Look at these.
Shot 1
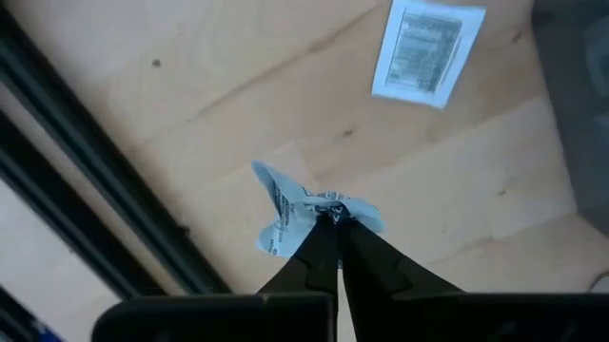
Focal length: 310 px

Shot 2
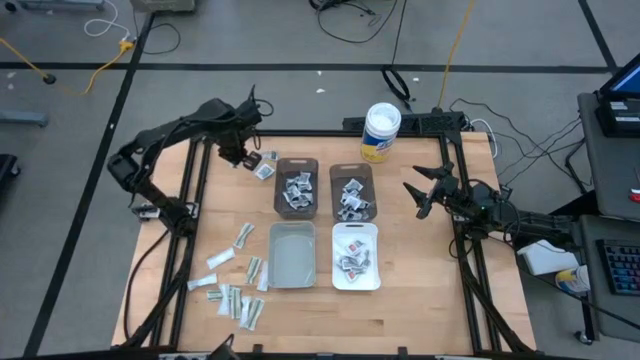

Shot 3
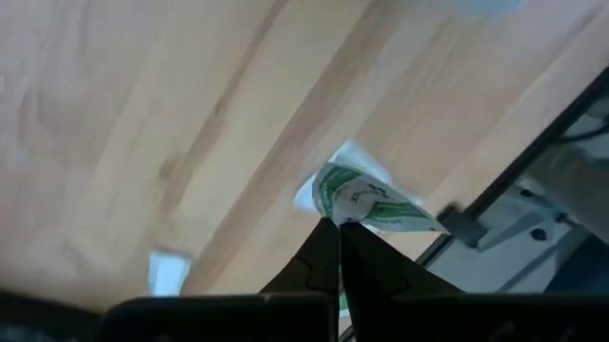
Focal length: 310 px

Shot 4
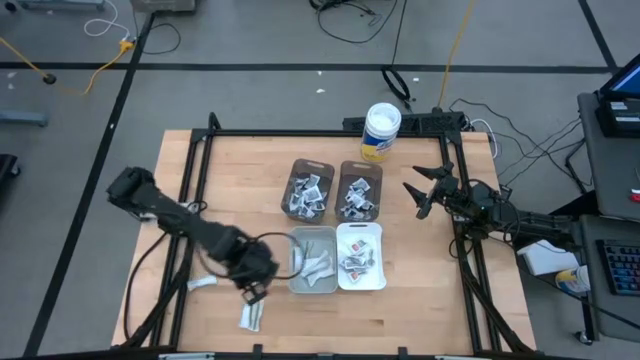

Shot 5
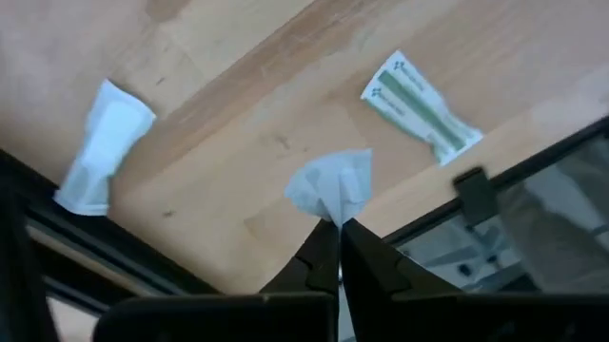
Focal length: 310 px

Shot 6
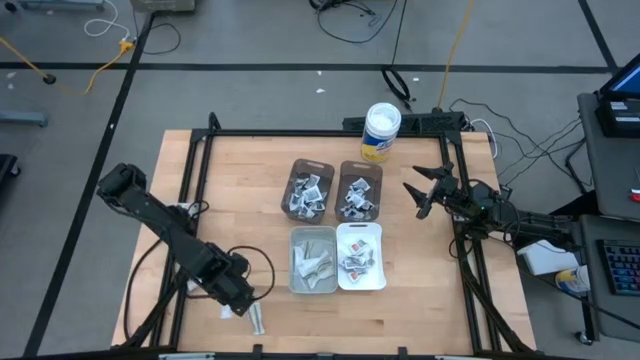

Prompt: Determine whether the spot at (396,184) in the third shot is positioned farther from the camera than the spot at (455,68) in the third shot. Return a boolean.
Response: true

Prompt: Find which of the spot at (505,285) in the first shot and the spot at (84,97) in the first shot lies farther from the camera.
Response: The spot at (505,285) in the first shot is deeper.

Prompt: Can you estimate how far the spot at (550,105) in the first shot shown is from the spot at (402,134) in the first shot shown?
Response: Close to 9.0 cm.

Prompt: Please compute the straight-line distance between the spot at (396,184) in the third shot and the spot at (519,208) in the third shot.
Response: Best guess: 12.6 cm.

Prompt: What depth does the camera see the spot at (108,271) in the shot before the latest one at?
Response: Its depth is about 23.4 cm.

